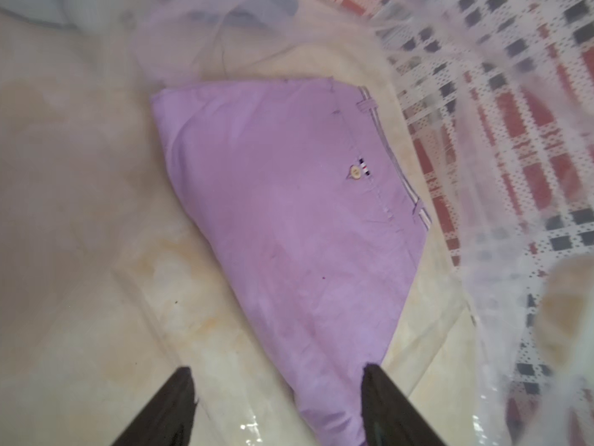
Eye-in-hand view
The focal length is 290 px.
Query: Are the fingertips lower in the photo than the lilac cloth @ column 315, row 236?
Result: Yes.
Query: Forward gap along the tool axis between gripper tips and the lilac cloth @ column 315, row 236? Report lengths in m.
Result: That'd be 0.159 metres.
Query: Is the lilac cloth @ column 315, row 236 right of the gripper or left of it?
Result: Right, that's it.
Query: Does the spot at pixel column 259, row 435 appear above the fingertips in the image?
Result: No.
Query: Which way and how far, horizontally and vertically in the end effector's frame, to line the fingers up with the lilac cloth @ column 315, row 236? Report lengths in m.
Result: It's 0.035 metres to the right and 0.041 metres down in the gripper's frame.
